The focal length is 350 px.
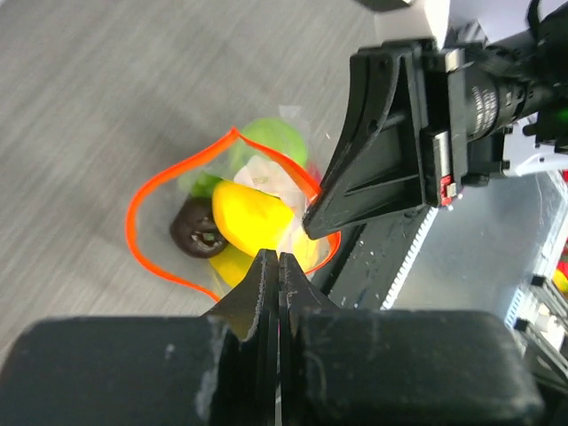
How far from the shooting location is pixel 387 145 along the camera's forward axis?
0.22 meters

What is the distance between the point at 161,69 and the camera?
388 millimetres

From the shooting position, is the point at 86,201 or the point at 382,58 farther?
the point at 86,201

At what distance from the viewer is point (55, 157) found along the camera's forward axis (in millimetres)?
344

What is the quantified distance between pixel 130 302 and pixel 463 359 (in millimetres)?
409

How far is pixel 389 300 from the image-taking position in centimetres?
57.8

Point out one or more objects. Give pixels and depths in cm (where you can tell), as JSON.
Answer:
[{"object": "green apple", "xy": [275, 142]}, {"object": "lemon", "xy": [253, 217]}, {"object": "dark plum", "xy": [197, 232], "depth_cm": 37.3}]

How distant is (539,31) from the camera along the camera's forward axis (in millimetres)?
202

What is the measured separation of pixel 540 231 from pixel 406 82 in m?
0.83

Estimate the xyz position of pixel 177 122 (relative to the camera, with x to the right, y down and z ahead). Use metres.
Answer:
(-0.124, -0.107, 0.400)

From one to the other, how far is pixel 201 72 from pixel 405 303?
48.4cm

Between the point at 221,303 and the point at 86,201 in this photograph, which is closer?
the point at 221,303

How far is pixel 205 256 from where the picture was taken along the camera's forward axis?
1.270 feet

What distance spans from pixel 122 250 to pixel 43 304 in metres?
0.09

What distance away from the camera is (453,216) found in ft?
2.15

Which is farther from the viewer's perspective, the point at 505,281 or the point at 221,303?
the point at 505,281

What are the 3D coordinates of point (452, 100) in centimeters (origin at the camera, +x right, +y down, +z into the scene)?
(9.3, -6.3, 19.2)

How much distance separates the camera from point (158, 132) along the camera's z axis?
39.0 centimetres
